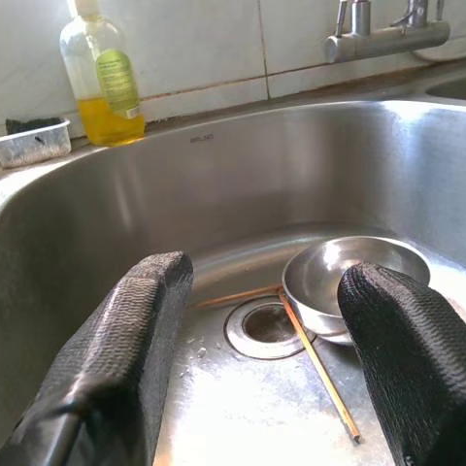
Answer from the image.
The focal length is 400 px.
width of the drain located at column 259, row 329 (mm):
72
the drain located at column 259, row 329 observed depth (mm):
438
